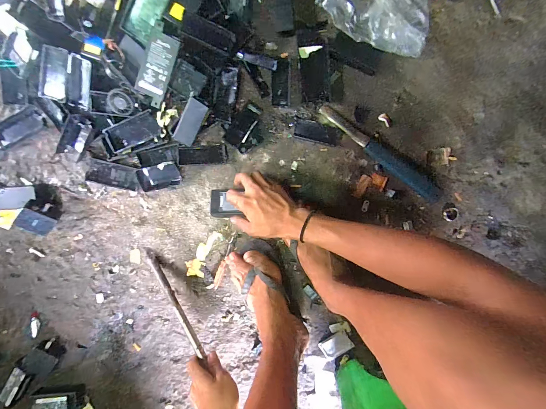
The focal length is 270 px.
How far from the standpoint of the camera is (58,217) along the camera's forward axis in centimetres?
54.2

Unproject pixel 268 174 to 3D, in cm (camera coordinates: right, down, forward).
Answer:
(-0.8, -6.2, 54.6)

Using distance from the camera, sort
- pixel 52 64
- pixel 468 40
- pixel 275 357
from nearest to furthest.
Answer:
pixel 275 357 < pixel 52 64 < pixel 468 40

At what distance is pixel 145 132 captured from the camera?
0.505m

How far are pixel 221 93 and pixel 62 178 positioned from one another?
14.45 inches

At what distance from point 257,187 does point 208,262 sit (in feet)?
0.703

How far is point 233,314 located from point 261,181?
30.4 cm

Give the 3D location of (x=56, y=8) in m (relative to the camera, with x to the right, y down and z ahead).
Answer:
(-0.369, -0.334, 0.457)

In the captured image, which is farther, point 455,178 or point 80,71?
point 455,178

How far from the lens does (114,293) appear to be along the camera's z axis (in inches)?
22.36

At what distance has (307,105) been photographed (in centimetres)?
52.9

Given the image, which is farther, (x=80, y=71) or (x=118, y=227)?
(x=118, y=227)

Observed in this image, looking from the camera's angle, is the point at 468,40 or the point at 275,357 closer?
the point at 275,357

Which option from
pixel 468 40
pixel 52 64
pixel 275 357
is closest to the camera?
pixel 275 357

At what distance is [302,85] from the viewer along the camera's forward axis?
20.41 inches

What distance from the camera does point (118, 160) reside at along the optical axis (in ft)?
1.733

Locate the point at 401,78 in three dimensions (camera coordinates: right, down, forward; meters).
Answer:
(0.258, -0.253, 0.537)

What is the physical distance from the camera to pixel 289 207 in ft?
1.419

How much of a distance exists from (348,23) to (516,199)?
1.598ft

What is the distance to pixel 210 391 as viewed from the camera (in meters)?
0.434

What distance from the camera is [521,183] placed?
545 mm

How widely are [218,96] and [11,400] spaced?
0.735 metres

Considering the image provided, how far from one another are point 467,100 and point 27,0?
0.835 m
